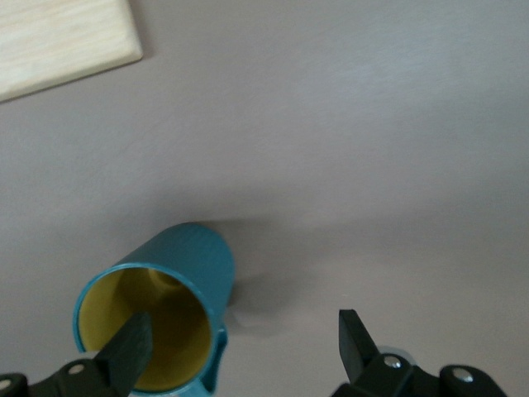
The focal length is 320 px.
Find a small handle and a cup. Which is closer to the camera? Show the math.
Small handle: at (208, 384), depth ~ 20.0 cm
Cup: at (180, 297), depth ~ 25.8 cm
Depths: 20.0 < 25.8
Answer: small handle
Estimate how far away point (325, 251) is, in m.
0.259
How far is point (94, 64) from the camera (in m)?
0.236
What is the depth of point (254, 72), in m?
0.239
